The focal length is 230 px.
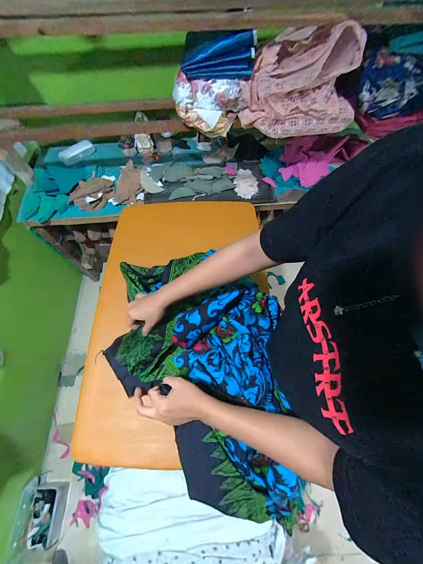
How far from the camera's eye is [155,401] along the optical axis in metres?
0.392

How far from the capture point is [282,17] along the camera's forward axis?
0.624m

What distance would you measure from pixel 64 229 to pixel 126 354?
81.6 centimetres

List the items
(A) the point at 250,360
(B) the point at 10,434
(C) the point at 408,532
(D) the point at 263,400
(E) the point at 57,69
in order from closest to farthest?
(C) the point at 408,532 → (D) the point at 263,400 → (A) the point at 250,360 → (E) the point at 57,69 → (B) the point at 10,434

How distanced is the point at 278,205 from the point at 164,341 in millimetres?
716

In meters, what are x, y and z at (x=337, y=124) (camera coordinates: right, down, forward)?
(0.384, -0.478, 0.697)

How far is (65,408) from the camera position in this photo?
118.6cm

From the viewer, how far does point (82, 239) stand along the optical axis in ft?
3.722

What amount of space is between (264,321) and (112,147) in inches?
40.51

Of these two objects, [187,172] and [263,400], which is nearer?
[263,400]

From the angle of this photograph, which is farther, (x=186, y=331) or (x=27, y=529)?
(x=27, y=529)

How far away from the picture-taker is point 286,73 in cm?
62.0

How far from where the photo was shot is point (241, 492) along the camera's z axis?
1.432 feet

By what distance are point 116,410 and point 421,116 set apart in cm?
116.7

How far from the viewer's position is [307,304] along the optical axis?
266mm

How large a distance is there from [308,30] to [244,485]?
115.0 centimetres

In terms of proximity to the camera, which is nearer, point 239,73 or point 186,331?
point 186,331

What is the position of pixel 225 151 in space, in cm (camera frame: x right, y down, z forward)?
(6.1, -58.5, 103.1)

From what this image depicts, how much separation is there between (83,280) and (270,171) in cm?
121.2

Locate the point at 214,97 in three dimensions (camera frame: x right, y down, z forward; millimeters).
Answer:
(9, -529, 656)

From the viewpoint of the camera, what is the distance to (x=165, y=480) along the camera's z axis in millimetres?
556

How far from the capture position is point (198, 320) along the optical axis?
1.719 ft

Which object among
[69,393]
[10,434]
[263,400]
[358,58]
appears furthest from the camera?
[69,393]
